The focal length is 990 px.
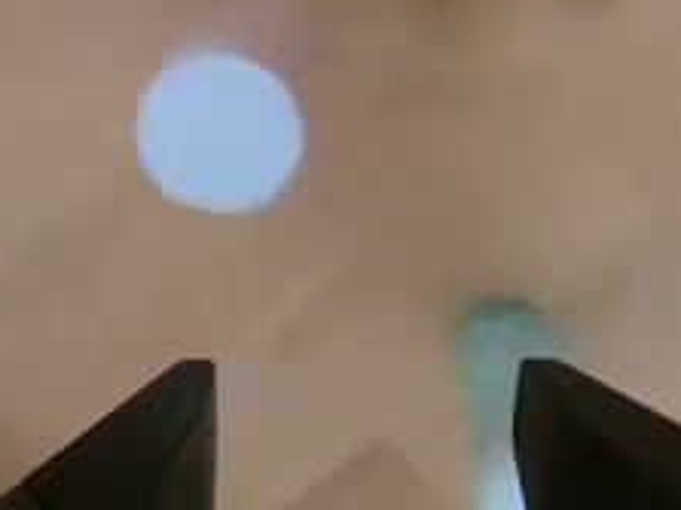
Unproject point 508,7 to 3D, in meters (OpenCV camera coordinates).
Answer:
(0.035, -0.052, 0.208)

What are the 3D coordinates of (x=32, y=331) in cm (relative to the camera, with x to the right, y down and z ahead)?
(-7.6, 1.9, 23.7)

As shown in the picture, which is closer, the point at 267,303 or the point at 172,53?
the point at 172,53

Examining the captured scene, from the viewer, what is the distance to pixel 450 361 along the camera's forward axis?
0.796 feet

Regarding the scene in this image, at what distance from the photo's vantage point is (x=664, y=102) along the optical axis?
0.714 ft

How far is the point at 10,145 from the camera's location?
21.8 cm

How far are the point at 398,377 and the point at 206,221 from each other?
61 millimetres

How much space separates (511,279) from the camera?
0.234m

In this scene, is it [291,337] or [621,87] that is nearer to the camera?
[621,87]

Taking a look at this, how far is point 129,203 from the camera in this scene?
224mm

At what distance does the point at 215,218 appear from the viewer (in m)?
0.226

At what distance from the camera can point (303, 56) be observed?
8.33 inches

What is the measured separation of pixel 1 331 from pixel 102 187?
1.84 inches

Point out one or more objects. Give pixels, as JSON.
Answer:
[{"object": "green vial", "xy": [505, 358]}]

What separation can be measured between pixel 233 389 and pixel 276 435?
0.017 metres

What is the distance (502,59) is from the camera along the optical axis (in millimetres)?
213
